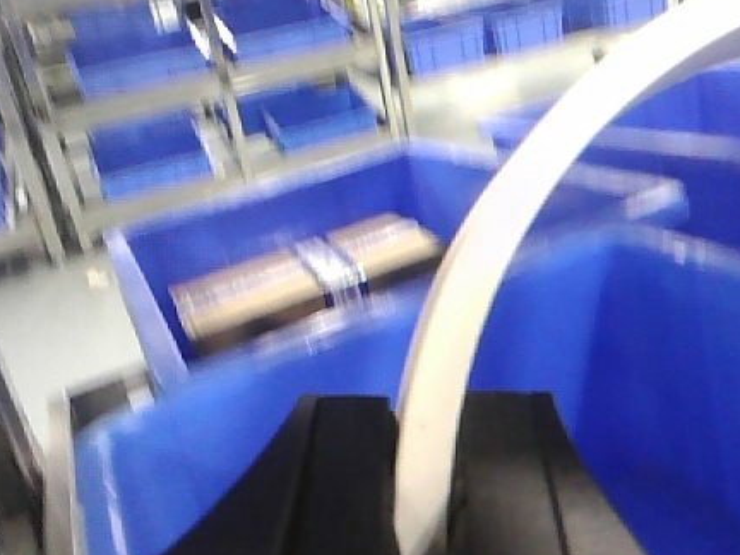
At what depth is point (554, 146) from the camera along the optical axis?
0.109 metres

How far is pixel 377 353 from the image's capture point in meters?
0.462

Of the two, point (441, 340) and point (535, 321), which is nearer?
point (441, 340)

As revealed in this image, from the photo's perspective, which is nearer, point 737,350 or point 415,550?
point 415,550

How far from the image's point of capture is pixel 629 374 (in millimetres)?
511

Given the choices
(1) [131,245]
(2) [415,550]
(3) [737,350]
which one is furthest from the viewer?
(1) [131,245]

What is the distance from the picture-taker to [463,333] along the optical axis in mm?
109

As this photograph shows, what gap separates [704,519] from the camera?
48.3 cm

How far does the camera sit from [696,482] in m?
0.497

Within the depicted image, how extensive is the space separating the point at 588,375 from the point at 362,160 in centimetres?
47.5

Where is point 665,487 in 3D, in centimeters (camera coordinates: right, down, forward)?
(17.9, 12.7, 51.8)

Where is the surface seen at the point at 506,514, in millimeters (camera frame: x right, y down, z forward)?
(14, 24, 87)

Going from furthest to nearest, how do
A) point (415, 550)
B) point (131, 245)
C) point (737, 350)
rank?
point (131, 245) → point (737, 350) → point (415, 550)

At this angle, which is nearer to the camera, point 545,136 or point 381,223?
point 545,136

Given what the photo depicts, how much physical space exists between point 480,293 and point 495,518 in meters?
0.032

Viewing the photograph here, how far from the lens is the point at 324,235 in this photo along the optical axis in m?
0.925

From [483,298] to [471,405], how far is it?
0.014m

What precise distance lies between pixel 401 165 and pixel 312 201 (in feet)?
0.363

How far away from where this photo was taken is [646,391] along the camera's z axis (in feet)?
1.655

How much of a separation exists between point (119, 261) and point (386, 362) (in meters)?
0.384

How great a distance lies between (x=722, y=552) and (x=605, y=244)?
0.177 metres

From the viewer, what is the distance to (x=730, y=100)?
1007 mm

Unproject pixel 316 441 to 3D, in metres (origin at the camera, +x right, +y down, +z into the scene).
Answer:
(-0.006, 0.019, 0.103)
